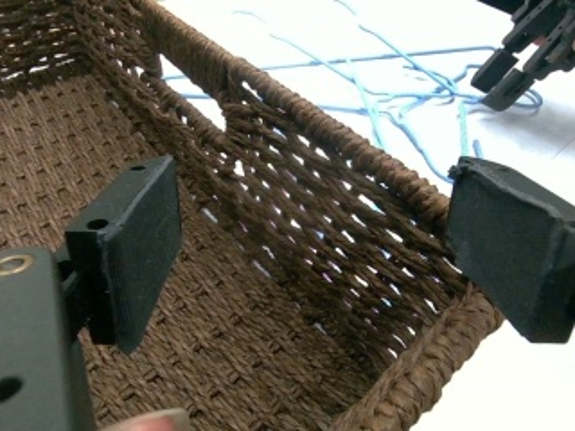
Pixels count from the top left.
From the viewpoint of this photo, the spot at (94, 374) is 18.9 centimetres away.
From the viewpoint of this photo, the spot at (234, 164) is 21.5 centimetres away.
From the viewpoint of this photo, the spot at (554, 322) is 7.8 centimetres away.
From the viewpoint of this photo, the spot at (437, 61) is 43.8 centimetres away.
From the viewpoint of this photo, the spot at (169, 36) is 21.3 centimetres away.
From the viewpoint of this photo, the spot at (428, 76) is 41.5 centimetres away.
